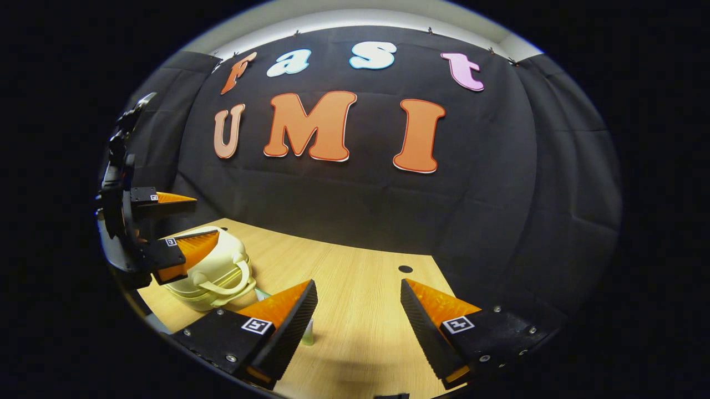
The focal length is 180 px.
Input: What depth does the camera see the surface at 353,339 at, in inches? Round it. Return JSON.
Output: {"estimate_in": 11}
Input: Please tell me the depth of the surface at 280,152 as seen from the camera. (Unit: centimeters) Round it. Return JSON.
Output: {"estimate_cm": 63}
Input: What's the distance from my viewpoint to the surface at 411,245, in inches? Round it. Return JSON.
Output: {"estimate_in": 27}
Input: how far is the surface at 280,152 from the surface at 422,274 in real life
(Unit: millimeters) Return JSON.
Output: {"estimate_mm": 739}
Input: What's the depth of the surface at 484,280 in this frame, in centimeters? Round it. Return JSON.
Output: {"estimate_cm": 58}
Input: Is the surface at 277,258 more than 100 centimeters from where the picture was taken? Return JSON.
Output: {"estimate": false}
